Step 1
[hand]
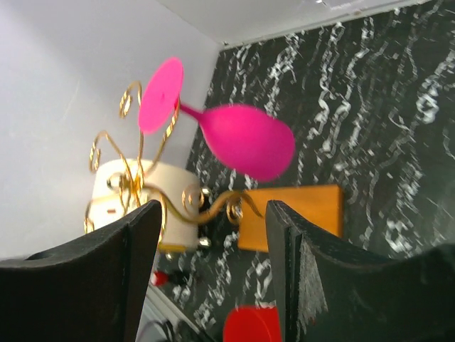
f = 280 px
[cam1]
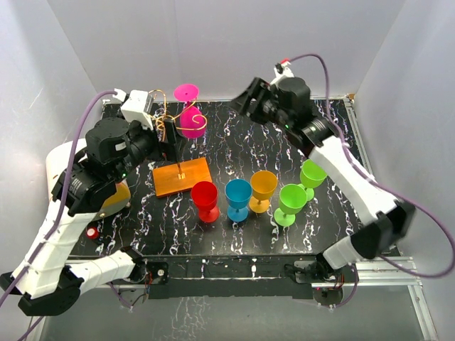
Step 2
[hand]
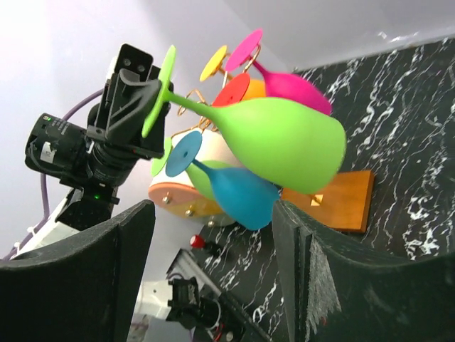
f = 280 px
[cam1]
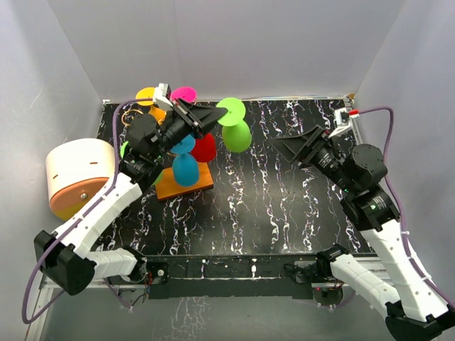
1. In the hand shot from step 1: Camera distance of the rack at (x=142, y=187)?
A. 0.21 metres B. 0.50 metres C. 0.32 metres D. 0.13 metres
C. 0.32 metres
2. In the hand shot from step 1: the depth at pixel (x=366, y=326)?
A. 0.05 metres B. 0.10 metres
A. 0.05 metres
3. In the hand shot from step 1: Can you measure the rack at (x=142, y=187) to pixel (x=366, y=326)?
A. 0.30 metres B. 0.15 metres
A. 0.30 metres
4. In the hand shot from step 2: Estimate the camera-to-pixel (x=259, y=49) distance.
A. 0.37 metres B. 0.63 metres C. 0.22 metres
A. 0.37 metres
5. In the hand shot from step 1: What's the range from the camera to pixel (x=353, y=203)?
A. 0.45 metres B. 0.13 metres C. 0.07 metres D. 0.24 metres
A. 0.45 metres
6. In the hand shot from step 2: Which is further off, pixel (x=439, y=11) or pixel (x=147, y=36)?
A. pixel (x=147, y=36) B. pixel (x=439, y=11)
A. pixel (x=147, y=36)
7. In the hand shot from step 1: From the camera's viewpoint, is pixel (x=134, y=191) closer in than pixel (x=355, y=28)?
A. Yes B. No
A. Yes
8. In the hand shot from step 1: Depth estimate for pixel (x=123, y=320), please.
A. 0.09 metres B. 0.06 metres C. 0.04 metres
A. 0.09 metres
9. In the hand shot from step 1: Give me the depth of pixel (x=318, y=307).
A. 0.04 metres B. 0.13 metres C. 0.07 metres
C. 0.07 metres
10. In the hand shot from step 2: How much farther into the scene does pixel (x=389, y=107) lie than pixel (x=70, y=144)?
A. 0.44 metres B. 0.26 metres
B. 0.26 metres
